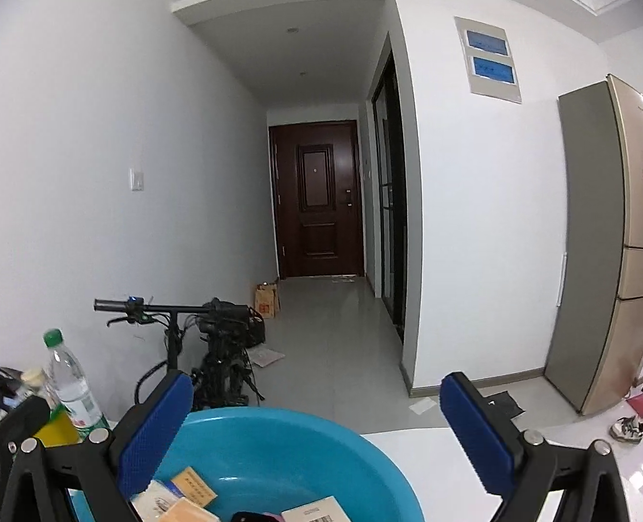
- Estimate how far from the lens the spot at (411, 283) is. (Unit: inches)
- Depth: 62.5 inches.
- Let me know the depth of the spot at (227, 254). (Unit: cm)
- The spot at (227, 254) sits about 225.8 centimetres away.
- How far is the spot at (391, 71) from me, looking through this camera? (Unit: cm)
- It's about 194.8 centimetres away.
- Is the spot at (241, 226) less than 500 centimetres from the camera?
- Yep.
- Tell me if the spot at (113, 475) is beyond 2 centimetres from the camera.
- Yep.
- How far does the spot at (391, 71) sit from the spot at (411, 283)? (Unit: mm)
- Just about 1676 millimetres.
